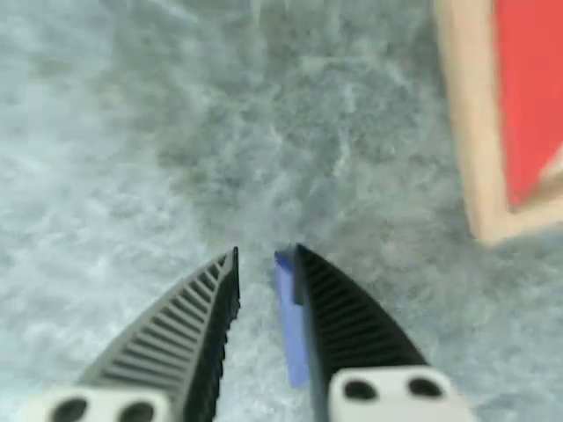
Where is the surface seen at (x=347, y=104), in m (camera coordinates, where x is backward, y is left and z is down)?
(-0.112, -0.019, -0.031)

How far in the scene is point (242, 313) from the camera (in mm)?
151

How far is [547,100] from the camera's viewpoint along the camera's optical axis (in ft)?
0.35

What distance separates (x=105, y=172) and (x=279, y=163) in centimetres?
5.2

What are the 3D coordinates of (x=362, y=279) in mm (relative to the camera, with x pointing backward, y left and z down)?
(-145, -30, 24)

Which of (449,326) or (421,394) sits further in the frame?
(449,326)

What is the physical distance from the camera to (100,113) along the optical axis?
110mm

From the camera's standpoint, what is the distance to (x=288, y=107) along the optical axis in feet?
0.37

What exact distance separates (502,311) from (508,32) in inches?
4.19

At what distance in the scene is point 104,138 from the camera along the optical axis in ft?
0.37

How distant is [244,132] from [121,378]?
0.229 feet

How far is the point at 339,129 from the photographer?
116 millimetres

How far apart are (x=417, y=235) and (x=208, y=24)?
0.09 m

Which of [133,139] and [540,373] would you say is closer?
[133,139]

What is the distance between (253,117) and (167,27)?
31mm

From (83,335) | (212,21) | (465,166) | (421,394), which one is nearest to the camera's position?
(421,394)

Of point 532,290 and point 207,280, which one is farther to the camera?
point 532,290

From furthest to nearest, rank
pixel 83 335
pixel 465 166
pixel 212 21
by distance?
1. pixel 83 335
2. pixel 465 166
3. pixel 212 21

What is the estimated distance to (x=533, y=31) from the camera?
98 mm

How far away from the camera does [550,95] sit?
0.348ft

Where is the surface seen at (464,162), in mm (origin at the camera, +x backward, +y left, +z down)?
(-120, -55, -15)

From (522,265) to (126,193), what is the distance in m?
0.14

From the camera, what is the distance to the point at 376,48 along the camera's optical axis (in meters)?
0.10
